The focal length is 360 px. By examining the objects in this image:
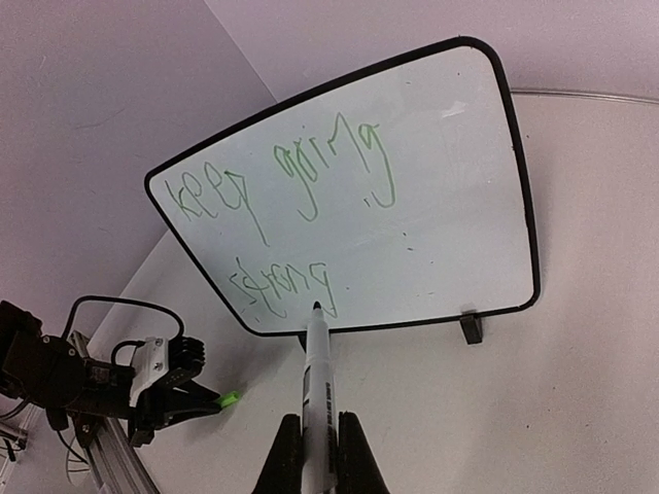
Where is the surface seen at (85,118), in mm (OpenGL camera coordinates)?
(-471, 258, -569)

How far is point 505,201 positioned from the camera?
0.669 feet

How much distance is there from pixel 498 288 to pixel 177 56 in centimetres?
77.4

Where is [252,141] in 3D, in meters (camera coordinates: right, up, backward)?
(-0.047, 0.073, -0.233)

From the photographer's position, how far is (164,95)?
67.6 cm

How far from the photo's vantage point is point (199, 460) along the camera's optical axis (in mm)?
336

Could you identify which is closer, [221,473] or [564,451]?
[564,451]

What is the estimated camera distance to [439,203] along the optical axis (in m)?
0.22

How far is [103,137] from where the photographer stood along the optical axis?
0.61 m

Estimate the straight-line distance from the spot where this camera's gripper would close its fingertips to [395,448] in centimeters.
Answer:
20.8

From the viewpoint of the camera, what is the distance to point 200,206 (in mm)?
288

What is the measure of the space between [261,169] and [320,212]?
2.08 inches

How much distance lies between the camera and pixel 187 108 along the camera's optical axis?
0.72 meters

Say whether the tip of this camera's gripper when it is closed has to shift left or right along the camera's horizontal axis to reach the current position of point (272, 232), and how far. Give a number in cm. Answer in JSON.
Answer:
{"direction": "left", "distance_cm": 4.2}

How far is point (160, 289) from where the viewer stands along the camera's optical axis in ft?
1.95

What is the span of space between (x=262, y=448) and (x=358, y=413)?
4.29 inches

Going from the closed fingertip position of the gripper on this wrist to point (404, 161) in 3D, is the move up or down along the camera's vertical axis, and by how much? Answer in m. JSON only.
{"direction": "up", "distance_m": 0.105}

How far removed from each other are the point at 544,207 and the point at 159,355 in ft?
1.30

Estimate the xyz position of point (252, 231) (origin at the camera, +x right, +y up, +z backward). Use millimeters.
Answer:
(-56, 14, -287)

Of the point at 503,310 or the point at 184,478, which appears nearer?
the point at 503,310

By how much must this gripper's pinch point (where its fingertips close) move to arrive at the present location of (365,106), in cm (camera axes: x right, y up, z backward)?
(2.3, 13.4, -10.2)

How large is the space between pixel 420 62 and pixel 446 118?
3.6 centimetres

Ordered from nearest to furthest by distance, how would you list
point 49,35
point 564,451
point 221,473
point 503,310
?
point 564,451
point 503,310
point 221,473
point 49,35

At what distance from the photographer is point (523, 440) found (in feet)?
0.69

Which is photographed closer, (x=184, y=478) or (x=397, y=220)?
(x=397, y=220)

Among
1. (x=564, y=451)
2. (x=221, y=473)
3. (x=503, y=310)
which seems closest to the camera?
(x=564, y=451)

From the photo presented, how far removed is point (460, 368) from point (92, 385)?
33.2cm
